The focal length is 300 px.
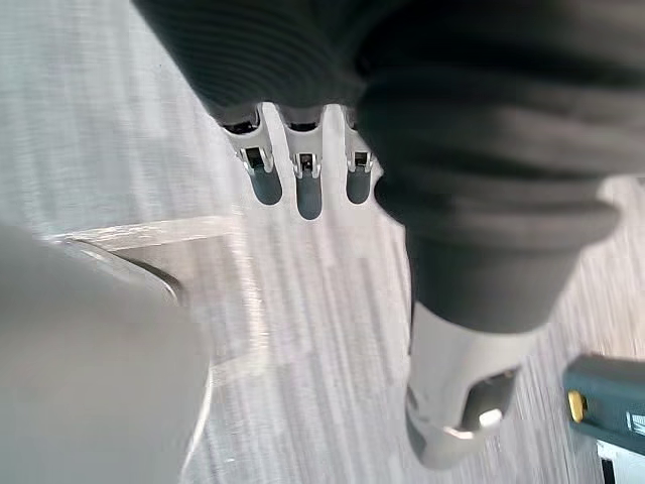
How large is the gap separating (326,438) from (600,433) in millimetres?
1162

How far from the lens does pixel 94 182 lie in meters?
0.41

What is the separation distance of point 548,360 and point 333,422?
3.007 feet

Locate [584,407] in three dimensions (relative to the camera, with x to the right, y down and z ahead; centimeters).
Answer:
(94.5, 59.6, 114.1)

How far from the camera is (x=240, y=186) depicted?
51.7 centimetres

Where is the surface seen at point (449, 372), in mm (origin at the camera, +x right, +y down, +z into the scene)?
(25, 27, 66)

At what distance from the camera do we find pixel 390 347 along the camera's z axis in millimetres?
683

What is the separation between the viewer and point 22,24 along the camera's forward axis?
14.83 inches

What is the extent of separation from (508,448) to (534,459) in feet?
0.62

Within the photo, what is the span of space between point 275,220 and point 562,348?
1230 mm

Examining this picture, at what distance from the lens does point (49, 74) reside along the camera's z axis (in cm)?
39.2

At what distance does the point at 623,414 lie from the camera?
103.8 cm

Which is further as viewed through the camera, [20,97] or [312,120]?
[20,97]

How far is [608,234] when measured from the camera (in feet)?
0.20

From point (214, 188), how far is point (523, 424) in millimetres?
1144

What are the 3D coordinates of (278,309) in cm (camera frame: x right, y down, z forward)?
(-9.9, 10.7, 54.8)

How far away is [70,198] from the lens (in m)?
0.40

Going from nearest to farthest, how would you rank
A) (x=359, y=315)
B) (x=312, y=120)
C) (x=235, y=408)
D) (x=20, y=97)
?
(x=312, y=120) < (x=20, y=97) < (x=235, y=408) < (x=359, y=315)

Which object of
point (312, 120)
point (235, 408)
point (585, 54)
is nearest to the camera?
point (585, 54)

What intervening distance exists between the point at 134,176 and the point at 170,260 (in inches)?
5.11

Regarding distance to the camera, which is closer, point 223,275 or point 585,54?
point 585,54

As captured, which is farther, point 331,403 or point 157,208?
point 331,403

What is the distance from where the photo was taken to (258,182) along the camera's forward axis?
15.6 cm
